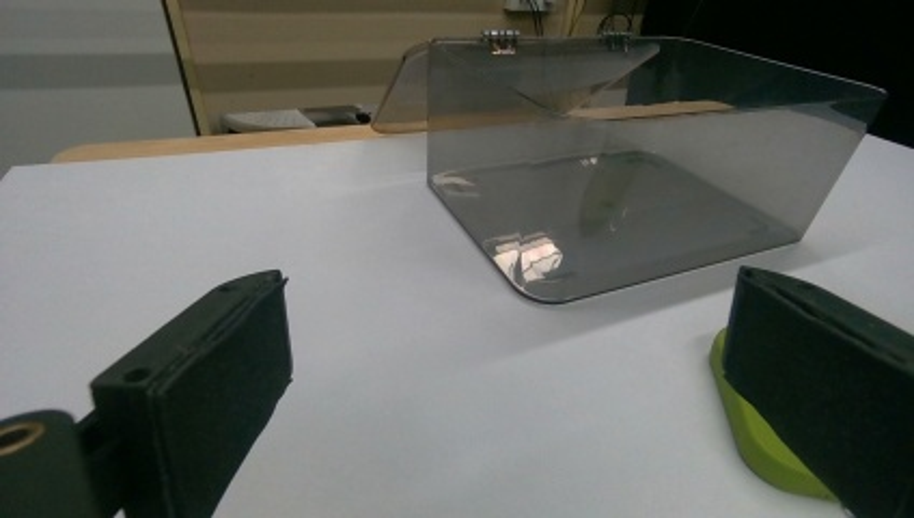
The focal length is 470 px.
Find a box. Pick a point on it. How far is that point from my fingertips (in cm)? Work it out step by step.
Where the fingertips would meet: pixel (497, 289), depth: about 11.4 cm
Box: pixel (639, 156), depth: about 20.2 cm
Forward = object depth - fingertip depth = 20.2 - 11.4 = 8.8 cm
Right of the fingertips: about 6.9 cm
Down from the fingertips: about -5.2 cm
Distance = sqrt(forward^2 + right^2 + down^2) = sqrt(8.8^2 + 6.9^2 + (-5.2)^2) = 12.3 cm
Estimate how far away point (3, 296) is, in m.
0.22
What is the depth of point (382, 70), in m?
1.40
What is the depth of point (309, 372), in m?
0.20
